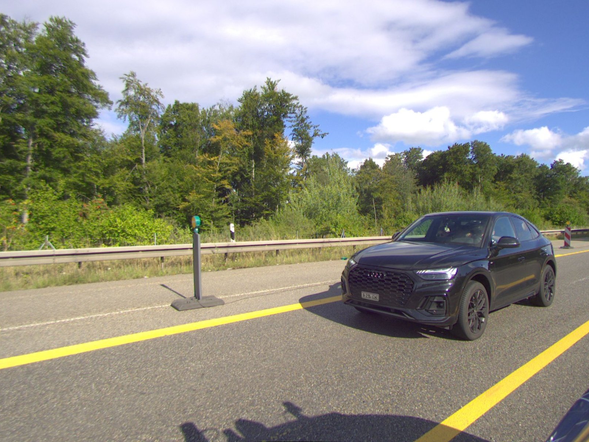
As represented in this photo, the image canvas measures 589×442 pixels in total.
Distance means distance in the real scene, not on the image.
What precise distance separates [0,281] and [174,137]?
219 ft

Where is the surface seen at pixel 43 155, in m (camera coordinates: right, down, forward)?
(-27.94, -7.02, 40.95)

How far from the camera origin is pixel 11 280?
26.0 ft

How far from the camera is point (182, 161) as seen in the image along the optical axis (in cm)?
6093

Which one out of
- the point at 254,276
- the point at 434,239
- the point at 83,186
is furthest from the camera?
the point at 83,186

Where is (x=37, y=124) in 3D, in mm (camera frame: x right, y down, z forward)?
(-28330, -10206, 40443)

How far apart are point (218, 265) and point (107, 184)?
90.7ft

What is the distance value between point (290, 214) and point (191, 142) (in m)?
41.4

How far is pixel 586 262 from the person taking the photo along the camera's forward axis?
12468 mm

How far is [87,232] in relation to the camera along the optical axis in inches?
657

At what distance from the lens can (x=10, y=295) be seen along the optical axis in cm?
693

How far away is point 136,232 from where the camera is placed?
17325mm

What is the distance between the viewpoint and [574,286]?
26.9 feet

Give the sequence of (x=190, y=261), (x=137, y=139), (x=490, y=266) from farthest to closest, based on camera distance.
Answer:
(x=137, y=139) → (x=190, y=261) → (x=490, y=266)

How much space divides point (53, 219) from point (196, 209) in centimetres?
2836

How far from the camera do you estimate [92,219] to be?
17.6 m

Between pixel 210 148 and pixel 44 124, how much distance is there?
3785cm

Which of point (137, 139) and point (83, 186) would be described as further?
point (137, 139)

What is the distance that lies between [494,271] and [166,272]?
798cm

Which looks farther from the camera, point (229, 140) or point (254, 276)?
point (229, 140)

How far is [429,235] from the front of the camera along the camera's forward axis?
22.3ft

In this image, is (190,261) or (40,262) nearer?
(40,262)

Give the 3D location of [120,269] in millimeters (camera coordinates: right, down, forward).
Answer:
(-4412, 1191, 9334)
